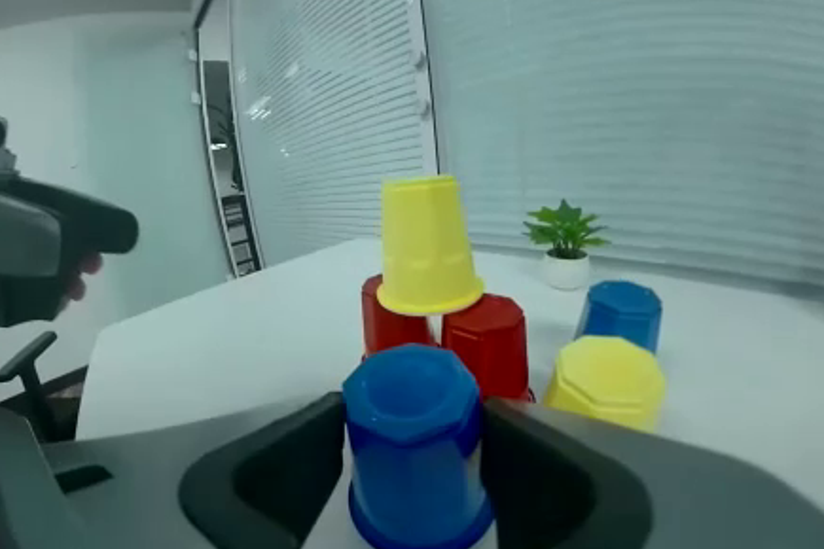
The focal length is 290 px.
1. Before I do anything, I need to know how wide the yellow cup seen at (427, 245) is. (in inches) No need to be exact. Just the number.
2
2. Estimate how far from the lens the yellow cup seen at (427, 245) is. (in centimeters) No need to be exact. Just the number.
16
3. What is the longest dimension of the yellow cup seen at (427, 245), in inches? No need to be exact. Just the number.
3
